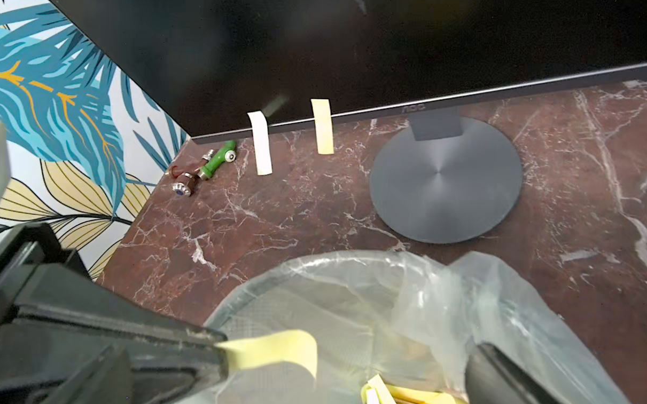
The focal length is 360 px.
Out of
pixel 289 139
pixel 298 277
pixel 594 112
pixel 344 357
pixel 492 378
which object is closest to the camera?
pixel 492 378

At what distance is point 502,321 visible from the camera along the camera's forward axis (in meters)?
0.165

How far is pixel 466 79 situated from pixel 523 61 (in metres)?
0.045

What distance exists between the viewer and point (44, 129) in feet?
2.058

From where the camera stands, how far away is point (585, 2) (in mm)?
255

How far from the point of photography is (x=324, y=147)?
0.433 m

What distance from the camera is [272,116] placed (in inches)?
16.56

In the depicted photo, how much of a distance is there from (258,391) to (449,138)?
407mm

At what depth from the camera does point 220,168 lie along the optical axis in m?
0.725

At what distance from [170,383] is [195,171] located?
630mm

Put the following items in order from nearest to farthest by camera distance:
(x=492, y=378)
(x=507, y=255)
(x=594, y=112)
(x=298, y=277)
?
(x=492, y=378)
(x=298, y=277)
(x=507, y=255)
(x=594, y=112)

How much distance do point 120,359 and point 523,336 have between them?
14.8 centimetres

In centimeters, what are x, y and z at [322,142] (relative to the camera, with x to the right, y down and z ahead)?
(-0.2, -6.8, 42.9)

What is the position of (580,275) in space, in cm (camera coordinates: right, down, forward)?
(26.5, 6.8, 40.8)

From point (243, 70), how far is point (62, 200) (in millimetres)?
550

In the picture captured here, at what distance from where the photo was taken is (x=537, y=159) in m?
0.485

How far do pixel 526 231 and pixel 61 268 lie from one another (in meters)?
0.459

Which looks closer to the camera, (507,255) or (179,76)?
(179,76)

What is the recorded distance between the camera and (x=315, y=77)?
35.4cm

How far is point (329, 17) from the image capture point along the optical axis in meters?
0.292

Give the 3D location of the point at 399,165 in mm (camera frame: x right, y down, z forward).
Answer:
(111, -53, 544)

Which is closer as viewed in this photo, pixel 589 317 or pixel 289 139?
pixel 589 317
